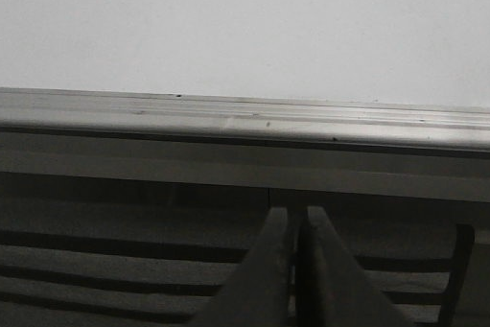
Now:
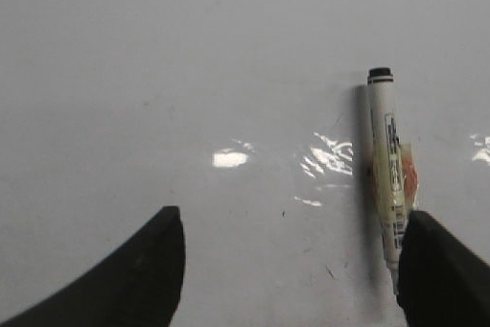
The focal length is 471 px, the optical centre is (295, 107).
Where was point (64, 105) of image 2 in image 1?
out of view
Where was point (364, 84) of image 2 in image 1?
out of view
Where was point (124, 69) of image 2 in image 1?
out of view
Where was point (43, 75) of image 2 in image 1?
out of view
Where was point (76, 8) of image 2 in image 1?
out of view
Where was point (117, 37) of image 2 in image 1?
out of view
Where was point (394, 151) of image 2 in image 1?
out of view
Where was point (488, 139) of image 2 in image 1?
out of view
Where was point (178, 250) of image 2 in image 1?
on the gripper
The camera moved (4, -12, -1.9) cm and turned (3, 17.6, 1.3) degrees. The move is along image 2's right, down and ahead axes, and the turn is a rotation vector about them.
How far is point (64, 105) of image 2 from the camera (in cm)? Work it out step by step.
Same point in image 1: out of view, so can't triangulate
Estimated depth: about 25.4 cm
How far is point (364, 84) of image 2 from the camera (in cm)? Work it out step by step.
Same point in image 1: out of view, so can't triangulate
Estimated depth: about 29.4 cm
